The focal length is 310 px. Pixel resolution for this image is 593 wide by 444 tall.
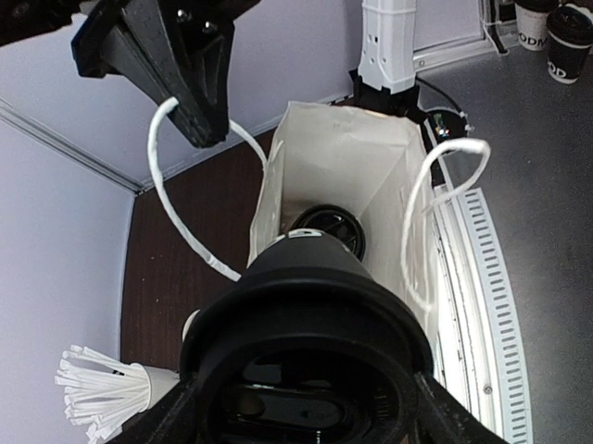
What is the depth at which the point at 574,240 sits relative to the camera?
0.32 metres

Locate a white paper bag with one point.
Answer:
[324, 157]

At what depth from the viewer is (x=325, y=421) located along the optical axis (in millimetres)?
85

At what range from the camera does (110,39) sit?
0.362 feet

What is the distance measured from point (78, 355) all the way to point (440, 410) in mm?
536

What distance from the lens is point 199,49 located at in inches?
5.58

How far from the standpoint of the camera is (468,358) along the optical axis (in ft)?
1.13

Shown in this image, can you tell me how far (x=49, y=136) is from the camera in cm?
60.3

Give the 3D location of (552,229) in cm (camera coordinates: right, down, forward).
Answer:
(34.4, -0.2, 34.0)

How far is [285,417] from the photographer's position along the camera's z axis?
85mm

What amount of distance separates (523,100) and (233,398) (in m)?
0.58

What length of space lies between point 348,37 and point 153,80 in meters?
0.53

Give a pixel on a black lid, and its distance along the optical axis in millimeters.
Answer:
[306,315], 75 millimeters

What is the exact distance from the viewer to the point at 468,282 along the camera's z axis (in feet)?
1.24

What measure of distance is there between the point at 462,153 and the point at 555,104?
0.21 m

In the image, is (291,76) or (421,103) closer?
(421,103)

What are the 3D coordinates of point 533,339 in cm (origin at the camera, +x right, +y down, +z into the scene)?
(29.4, 14.0, 31.1)

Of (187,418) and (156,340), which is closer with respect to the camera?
(187,418)

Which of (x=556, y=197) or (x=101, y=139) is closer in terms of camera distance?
(x=556, y=197)
